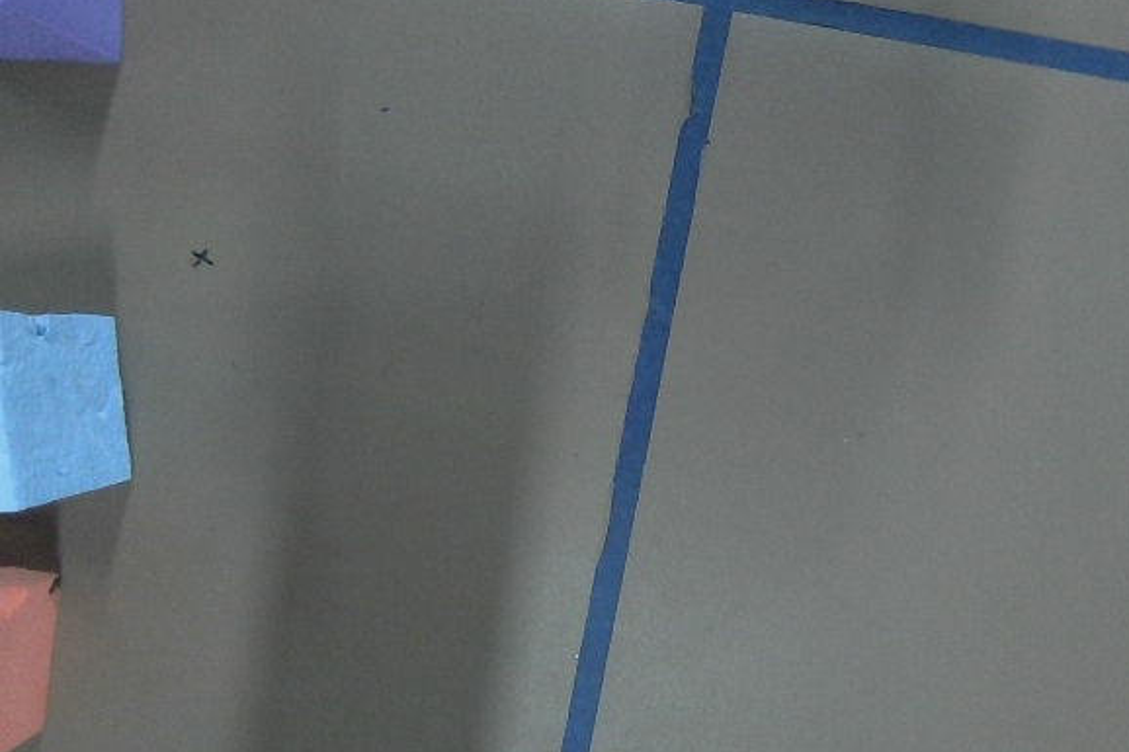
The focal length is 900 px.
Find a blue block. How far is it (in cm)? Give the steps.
Pixel: (63, 418)
Opposite edges: (65, 315), (65, 497)
Apparent size = 497 - 315 = 182 px
Physical size ≈ 6.1 cm
Depth = focal length · physical size / apparent size = 900 · 6.1 / 182 = 30.2 cm
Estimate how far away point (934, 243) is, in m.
0.320
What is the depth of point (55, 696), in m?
0.336
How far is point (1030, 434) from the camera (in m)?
0.323
